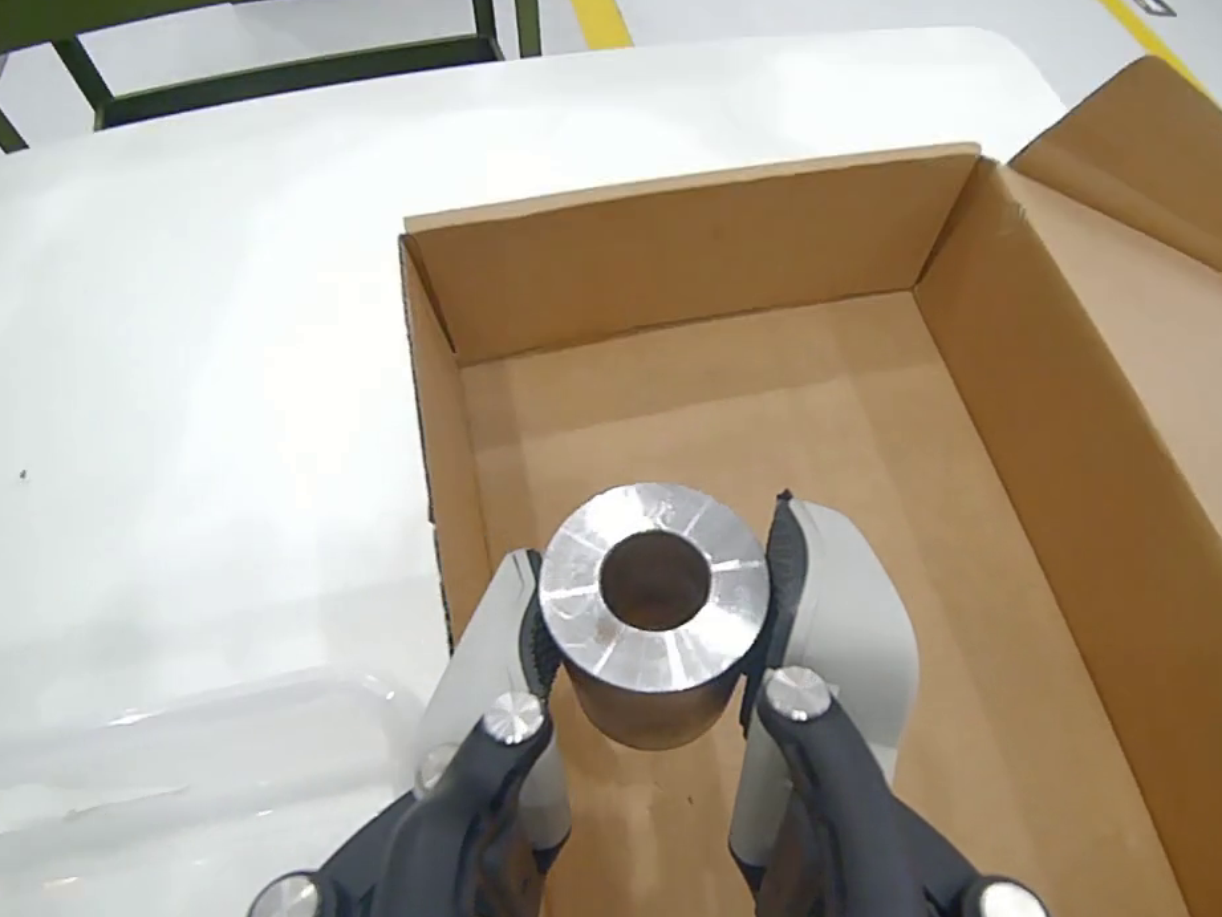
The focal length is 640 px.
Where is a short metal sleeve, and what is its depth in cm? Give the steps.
Position in the image: (717, 604)
Endpoints: (561, 656), (766, 562)
Apparent span = sqrt((766 - 561)^2 + (656 - 562)^2) = 226 px
Actual span ≈ 3.8 cm
Depth = focal length * actual span / apparent span = 640 * 3.8 / 226 = 10.8 cm
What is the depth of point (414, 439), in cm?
24.5
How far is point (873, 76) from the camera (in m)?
0.336
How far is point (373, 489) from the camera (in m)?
0.237
